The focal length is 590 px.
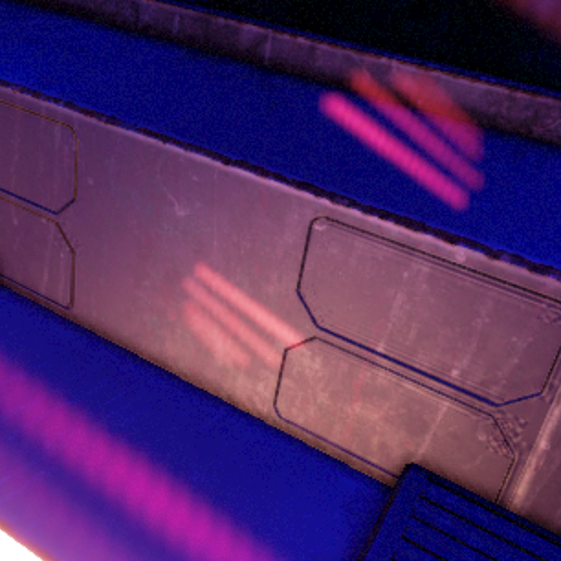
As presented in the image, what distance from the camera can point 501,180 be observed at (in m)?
1.34

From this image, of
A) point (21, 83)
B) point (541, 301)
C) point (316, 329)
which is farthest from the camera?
point (21, 83)

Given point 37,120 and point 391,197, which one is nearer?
point 391,197

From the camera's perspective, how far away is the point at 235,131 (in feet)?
4.87

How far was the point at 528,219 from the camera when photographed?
4.01 feet

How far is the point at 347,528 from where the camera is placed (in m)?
1.33

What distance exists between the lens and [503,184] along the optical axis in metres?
1.33

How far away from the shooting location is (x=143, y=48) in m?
1.90

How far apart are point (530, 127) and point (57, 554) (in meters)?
1.46

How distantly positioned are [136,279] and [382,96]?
88cm

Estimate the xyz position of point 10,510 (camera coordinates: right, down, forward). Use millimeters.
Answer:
(-541, 458, 1253)

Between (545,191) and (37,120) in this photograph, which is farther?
(37,120)

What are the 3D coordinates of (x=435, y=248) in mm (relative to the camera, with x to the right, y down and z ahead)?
(322, -70, 1190)

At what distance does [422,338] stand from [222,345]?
0.55 metres

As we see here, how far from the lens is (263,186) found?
135 cm

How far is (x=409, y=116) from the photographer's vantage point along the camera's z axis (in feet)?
5.20

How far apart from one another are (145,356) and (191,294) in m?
0.30

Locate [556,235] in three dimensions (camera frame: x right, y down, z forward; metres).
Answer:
(0.57, -0.10, 1.18)

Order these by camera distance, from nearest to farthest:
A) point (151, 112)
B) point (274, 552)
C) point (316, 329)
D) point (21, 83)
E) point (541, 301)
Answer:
point (541, 301) → point (274, 552) → point (316, 329) → point (151, 112) → point (21, 83)

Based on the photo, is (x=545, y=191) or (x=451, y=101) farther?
(x=451, y=101)

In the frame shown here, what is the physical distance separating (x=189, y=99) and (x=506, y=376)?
3.56 ft

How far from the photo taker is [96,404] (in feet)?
5.11

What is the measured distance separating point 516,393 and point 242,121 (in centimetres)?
93
